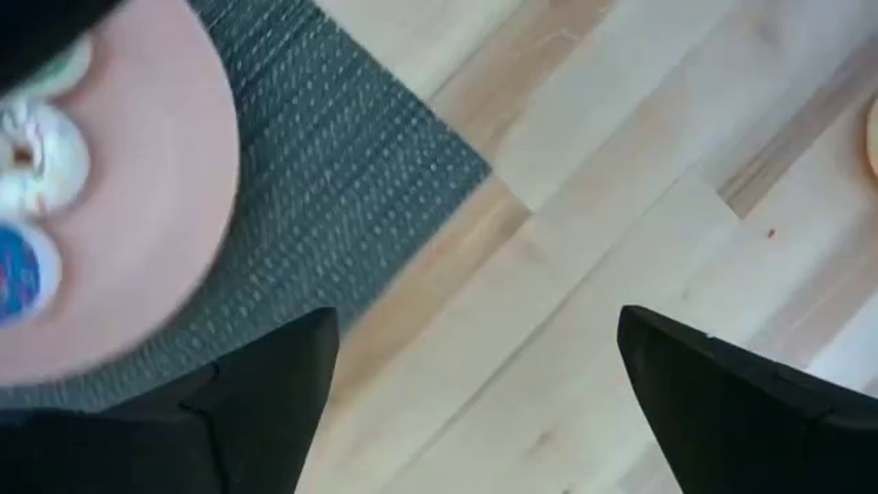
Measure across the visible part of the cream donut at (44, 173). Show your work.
Real size: about 4.7 cm
Edge pixels: (44, 103), (44, 214)
Apparent size = 214 - 103 = 111 px
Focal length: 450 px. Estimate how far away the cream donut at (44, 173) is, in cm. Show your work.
Distance = focal length * real size / apparent size = 450 * 4.7 / 111 = 19.1 cm
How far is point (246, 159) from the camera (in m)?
0.214
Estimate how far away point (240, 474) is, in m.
0.066
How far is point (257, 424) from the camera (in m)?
0.070
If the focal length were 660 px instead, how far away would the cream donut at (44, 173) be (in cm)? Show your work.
Distance = focal length * real size / apparent size = 660 * 4.7 / 111 = 27.9 cm
